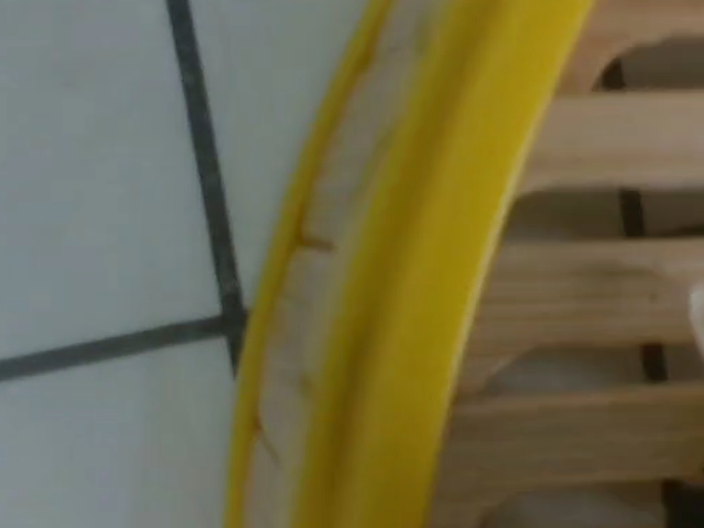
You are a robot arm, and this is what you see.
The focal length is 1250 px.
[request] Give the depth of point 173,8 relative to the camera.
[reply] 14.3 cm.
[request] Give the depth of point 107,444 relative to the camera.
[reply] 14.2 cm.
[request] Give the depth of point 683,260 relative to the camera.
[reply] 10.6 cm.
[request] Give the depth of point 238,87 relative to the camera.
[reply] 14.4 cm.
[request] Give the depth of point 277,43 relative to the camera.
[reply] 14.5 cm.
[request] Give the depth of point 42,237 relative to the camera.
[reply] 14.1 cm.
